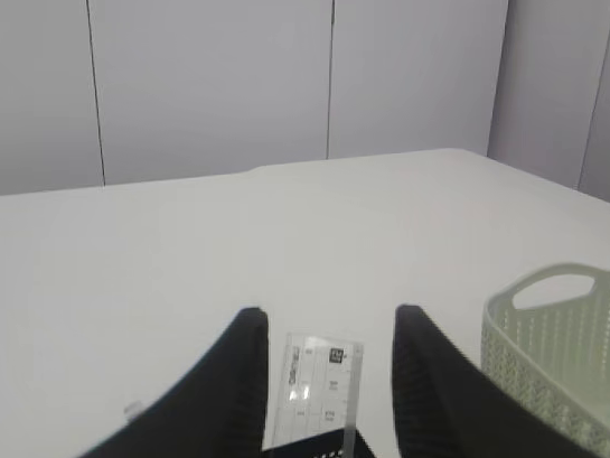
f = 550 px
What is the distance between the point at (457, 29) and the ruler near (319, 393), measured point to point? I need it in m.
0.985 m.
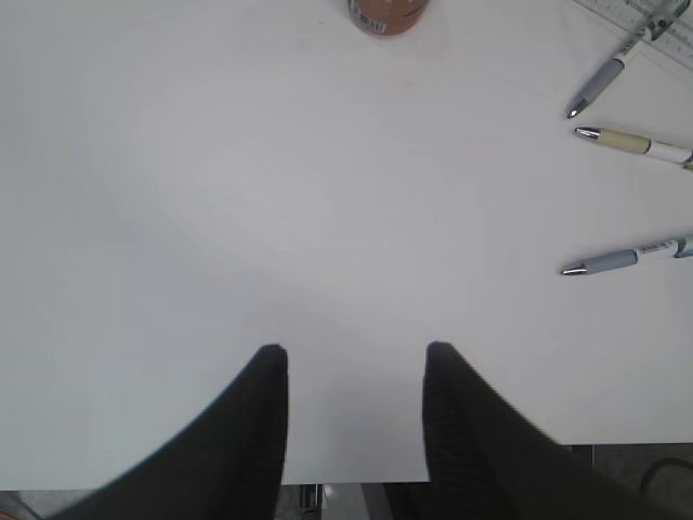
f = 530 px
What is the distance between the point at (578, 307) and the pens near (638, 142), measured point to point? I need it in m.
0.128 m.
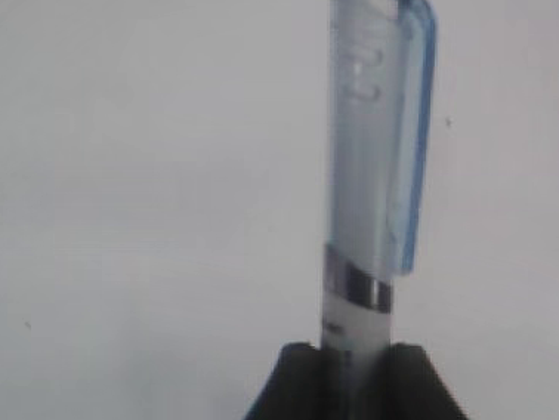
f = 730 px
What is the distance between the point at (195, 295) and the pen near (368, 173), measured point to point? I need it in m.
0.151 m.
